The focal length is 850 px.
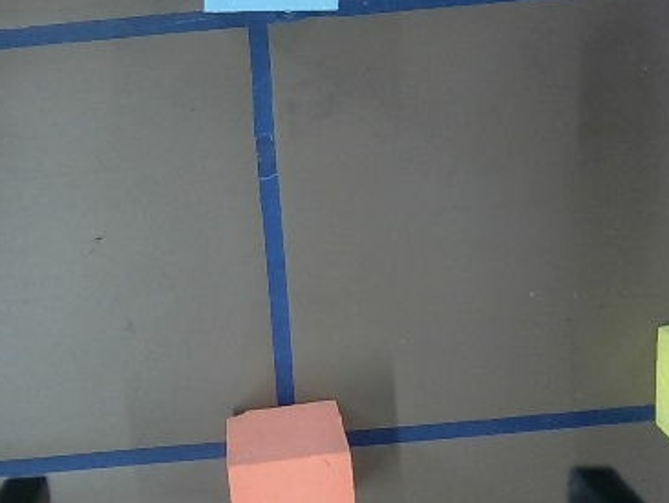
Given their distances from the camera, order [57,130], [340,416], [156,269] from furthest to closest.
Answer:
1. [340,416]
2. [156,269]
3. [57,130]

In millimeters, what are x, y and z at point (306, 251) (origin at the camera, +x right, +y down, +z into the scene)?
(-15, 0, 458)

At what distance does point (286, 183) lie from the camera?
0.45m

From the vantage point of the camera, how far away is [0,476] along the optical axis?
1.565 feet

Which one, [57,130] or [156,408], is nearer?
[57,130]

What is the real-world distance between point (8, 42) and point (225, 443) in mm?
248

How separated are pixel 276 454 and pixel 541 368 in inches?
6.26

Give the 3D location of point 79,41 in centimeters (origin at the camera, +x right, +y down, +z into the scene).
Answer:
(-12.8, -10.6, 41.2)

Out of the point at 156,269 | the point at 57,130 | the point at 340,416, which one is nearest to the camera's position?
the point at 57,130

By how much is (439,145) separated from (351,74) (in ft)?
0.20

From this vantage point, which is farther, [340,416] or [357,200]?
[340,416]

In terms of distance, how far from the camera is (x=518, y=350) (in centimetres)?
48.8

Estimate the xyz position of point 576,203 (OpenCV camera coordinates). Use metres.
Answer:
(0.127, -0.026, 0.467)

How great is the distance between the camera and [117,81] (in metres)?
0.42

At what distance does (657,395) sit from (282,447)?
21.4 centimetres

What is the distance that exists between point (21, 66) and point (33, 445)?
0.695 feet

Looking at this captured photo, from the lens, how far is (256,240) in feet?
1.49

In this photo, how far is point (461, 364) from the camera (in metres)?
0.49

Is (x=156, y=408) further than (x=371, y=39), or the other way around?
(x=156, y=408)

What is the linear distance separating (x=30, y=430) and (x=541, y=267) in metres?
0.30

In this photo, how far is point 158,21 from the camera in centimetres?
41.4

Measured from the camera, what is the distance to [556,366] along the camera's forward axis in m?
0.49

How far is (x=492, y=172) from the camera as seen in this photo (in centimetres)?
45.7
